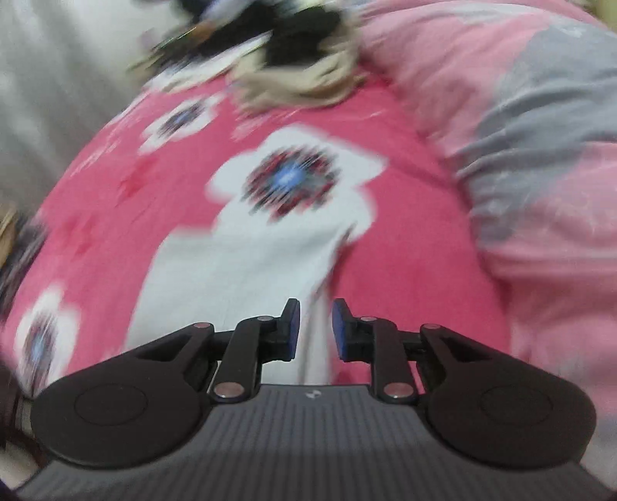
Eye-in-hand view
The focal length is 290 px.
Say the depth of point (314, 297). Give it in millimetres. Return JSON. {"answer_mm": 256}
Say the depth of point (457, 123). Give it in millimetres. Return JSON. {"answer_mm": 256}
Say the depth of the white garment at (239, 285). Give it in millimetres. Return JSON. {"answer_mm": 285}
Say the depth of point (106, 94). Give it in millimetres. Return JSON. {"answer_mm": 1279}
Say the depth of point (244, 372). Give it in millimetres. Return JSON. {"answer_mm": 65}
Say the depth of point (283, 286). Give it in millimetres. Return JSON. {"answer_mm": 272}
